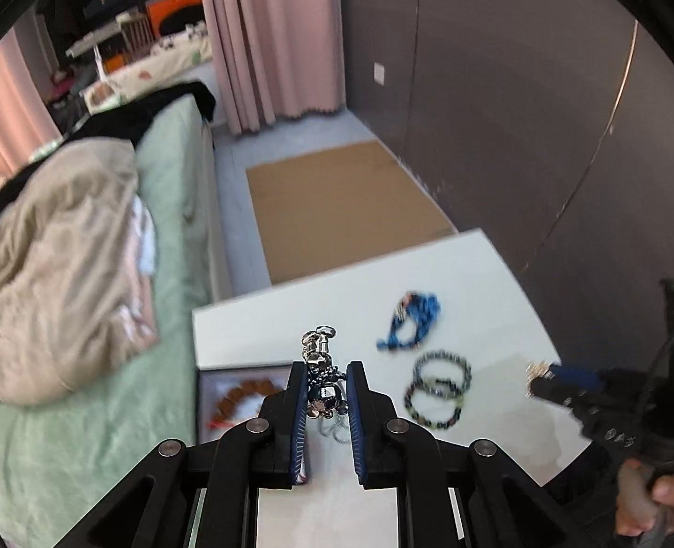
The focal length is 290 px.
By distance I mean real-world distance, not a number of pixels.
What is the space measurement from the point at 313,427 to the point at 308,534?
4.87 inches

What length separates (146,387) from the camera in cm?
29.4

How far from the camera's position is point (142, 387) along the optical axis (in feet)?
0.96

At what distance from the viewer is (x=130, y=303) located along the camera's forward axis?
13.45 inches

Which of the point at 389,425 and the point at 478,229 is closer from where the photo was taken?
the point at 389,425

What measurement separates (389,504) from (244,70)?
1.64 m

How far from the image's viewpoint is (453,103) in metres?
0.78

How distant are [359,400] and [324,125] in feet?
5.52

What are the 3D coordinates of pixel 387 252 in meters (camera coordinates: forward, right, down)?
(0.963, 0.171, -0.072)

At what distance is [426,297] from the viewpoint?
1.096ft

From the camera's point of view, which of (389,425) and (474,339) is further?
(474,339)

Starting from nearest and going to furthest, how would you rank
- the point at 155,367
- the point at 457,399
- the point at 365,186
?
the point at 457,399, the point at 155,367, the point at 365,186

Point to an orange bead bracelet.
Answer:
[248,394]

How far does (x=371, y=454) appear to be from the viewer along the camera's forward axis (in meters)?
0.06

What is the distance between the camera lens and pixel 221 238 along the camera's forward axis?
852 millimetres

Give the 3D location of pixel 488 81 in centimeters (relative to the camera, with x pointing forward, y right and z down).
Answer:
(59.3, 42.5, -54.7)

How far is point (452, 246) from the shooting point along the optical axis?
402mm

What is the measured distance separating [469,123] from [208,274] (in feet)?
2.81
